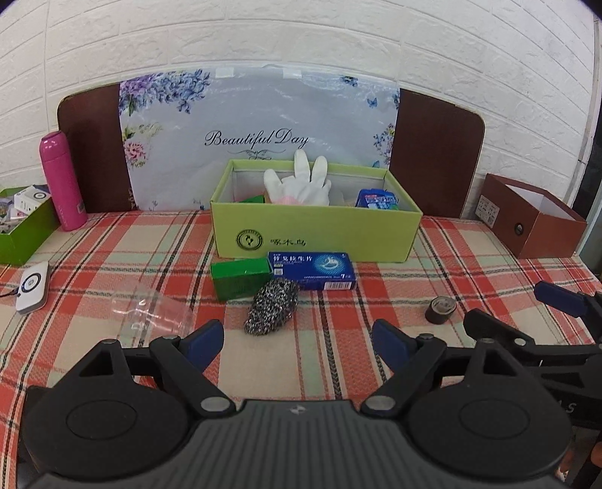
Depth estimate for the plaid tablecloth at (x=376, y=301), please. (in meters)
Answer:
0.340 meters.
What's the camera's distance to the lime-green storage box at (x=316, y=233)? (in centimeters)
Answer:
36.1 centimeters.
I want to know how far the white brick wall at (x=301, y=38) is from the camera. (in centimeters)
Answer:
35.3 centimeters.
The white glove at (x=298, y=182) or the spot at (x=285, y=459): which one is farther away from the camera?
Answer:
The white glove at (x=298, y=182).
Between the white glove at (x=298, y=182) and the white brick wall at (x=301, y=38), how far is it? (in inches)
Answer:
9.8 inches.
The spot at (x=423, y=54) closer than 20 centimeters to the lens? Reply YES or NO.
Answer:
NO.
